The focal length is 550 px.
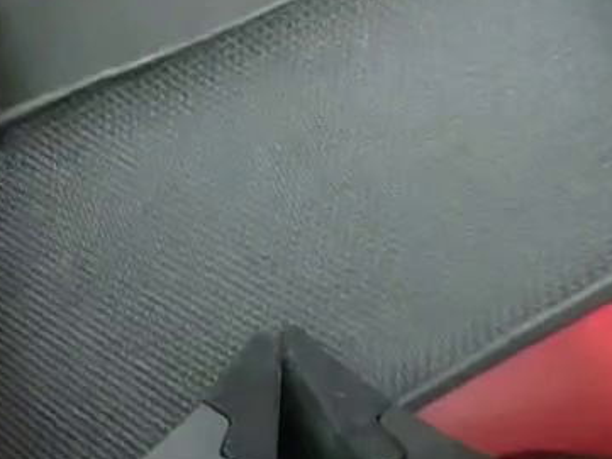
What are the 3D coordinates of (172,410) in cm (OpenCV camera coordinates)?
(-2.6, 3.6, 10.3)

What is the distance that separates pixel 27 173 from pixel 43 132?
0.035 feet

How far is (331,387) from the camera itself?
7.8 cm

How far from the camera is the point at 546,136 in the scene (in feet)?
0.426

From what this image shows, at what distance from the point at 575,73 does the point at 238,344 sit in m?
0.095

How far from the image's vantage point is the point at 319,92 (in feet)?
0.434

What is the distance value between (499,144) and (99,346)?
97mm

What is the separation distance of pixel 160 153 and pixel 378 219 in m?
0.051

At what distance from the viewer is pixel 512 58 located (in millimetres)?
135

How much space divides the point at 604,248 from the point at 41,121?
12.5cm

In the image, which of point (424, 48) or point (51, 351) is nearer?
point (51, 351)

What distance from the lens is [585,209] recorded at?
0.124 metres

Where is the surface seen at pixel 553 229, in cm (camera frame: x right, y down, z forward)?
(5.1, 0.0, 12.3)

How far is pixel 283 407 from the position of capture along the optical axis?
0.278 ft

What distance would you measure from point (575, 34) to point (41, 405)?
14.0 cm

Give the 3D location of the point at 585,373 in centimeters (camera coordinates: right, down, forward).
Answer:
(8.9, 4.7, 18.9)

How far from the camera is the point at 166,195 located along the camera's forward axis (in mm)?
120

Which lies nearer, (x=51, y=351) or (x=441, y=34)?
(x=51, y=351)

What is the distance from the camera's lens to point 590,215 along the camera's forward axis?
0.123 metres

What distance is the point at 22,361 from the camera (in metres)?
0.103
